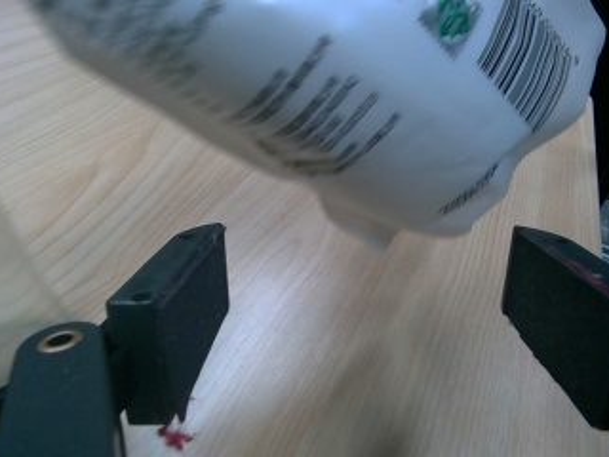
[request] Is point 172,206 nearer to the camera than point 476,269, or the other way round?
[reply] point 476,269
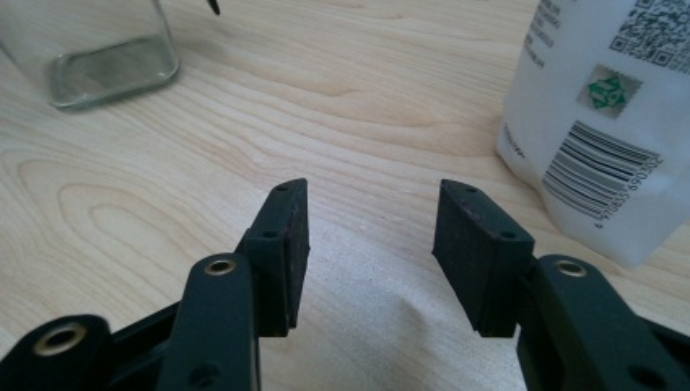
[request] Is point 516,212 nearer to the camera than point 555,259, or the other way round?
[reply] point 555,259
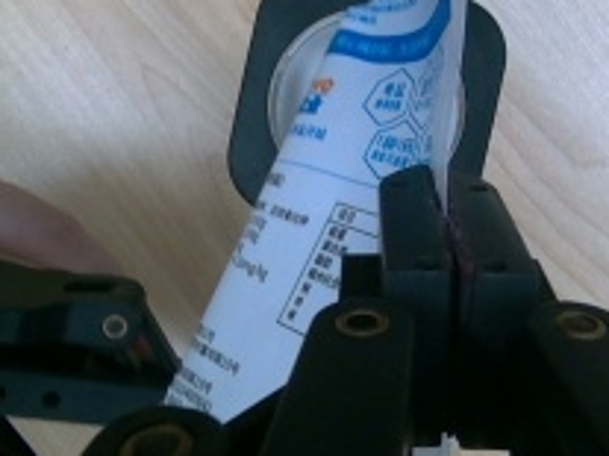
[request] Is point 398,357 nearer to the camera than point 266,363, or the other way round?
[reply] point 398,357
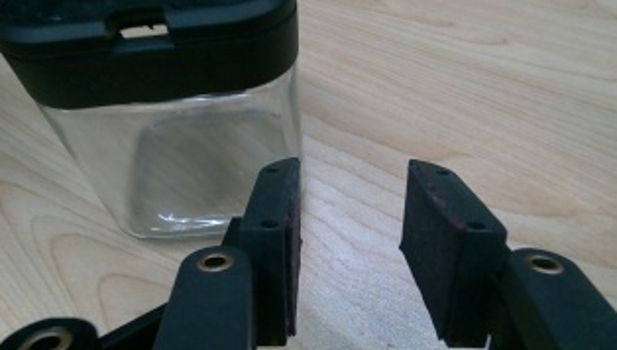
[request] Is point 323,107 nearer to the camera than point 505,4, or the other way round?
[reply] point 323,107
